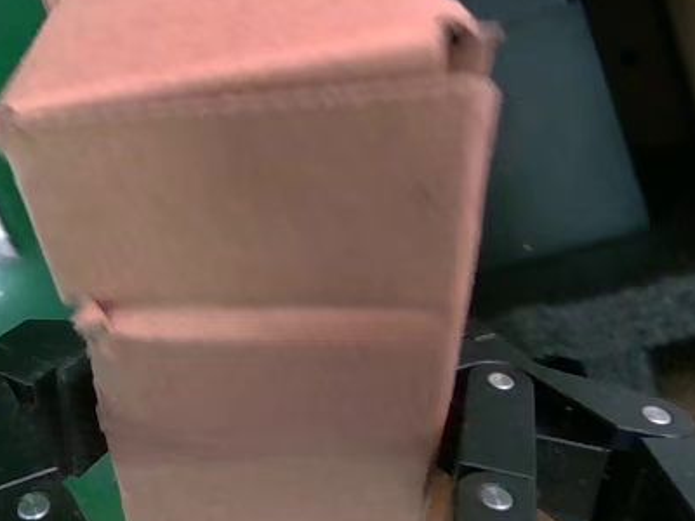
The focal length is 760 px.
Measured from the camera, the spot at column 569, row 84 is 561 mm away.
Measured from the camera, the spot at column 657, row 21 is 545 mm away.
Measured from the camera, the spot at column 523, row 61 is 557 mm away.
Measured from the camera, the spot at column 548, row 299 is 540 mm away.
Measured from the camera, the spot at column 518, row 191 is 597 mm away.
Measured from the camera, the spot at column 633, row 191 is 582 mm away.
